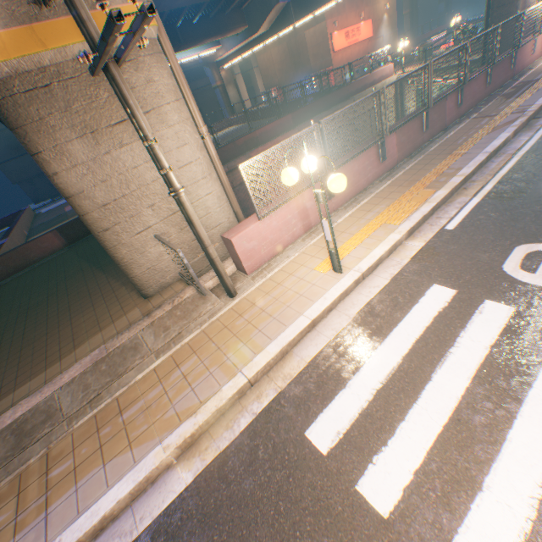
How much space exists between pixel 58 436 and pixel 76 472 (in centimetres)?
96

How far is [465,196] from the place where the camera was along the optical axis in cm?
626

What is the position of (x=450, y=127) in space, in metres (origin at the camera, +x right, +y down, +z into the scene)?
(6.24, -4.98, 9.40)

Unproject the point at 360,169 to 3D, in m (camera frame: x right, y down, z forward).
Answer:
(2.44, -2.76, 7.40)

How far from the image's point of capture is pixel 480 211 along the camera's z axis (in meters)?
5.66

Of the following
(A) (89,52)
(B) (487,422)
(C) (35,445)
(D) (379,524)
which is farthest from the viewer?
(A) (89,52)

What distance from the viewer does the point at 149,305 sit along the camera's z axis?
6230mm

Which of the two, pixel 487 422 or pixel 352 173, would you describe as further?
pixel 352 173

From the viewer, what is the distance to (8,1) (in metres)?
3.91

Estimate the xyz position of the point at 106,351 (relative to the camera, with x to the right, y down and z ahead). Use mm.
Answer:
(-3189, 1566, 5246)

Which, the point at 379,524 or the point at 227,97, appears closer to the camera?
the point at 379,524

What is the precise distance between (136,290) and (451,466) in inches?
274

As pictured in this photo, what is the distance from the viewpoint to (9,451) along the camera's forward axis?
423cm

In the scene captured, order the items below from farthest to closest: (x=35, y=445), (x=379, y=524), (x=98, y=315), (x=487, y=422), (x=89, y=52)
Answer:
(x=98, y=315) → (x=89, y=52) → (x=35, y=445) → (x=487, y=422) → (x=379, y=524)

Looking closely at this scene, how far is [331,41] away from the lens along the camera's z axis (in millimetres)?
27484

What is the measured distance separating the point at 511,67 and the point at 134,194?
15.5 meters

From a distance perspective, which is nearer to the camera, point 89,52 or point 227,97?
point 89,52

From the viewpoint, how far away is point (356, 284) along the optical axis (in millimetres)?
5023

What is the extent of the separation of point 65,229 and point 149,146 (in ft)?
37.7

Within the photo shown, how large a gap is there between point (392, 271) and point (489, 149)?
5308mm

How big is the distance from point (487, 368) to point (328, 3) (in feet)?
91.7

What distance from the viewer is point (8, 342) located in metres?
7.04

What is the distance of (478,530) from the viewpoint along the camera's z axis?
2301 millimetres
